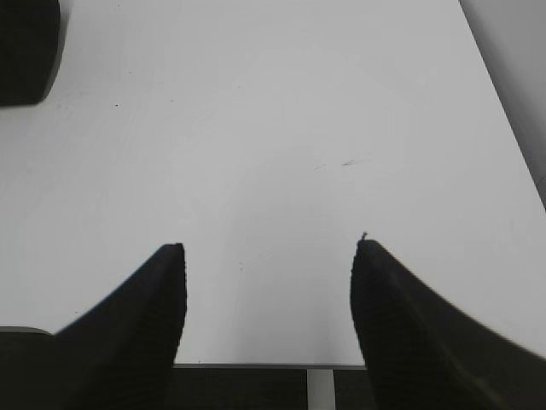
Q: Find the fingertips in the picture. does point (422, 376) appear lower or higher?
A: lower
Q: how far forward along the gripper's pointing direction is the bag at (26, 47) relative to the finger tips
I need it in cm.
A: 31.5
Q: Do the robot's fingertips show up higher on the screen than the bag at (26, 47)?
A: no
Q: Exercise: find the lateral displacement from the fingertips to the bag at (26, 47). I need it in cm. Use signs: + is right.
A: -22.0
